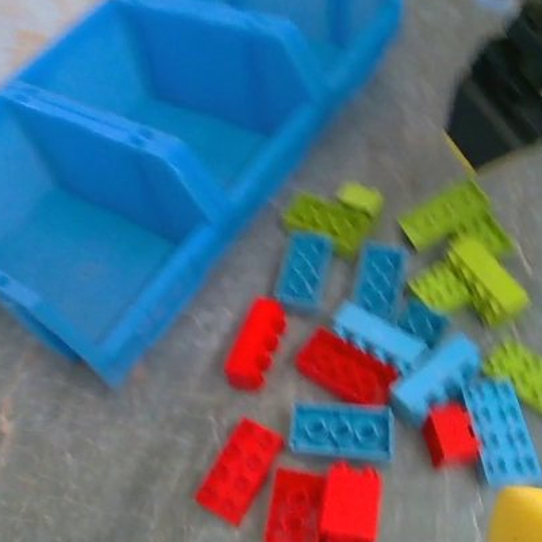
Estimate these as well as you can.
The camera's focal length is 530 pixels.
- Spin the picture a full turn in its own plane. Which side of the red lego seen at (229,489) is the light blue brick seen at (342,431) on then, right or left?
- Right
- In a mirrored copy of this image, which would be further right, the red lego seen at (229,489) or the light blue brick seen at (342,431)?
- The red lego
